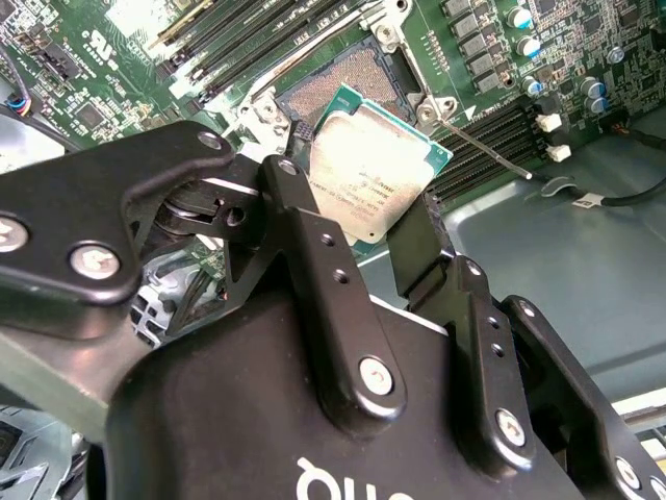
- greater camera distance (point (647,260), point (84,211)): point (647,260)
- range to point (157,447): 5.0 centimetres
- point (159,201) or point (58,17) in front: point (159,201)
- point (347,318) distance from viewpoint: 7.4 centimetres
- point (159,201) → point (84,211) length: 2.3 centimetres
- point (344,272) camera depth: 8.5 centimetres
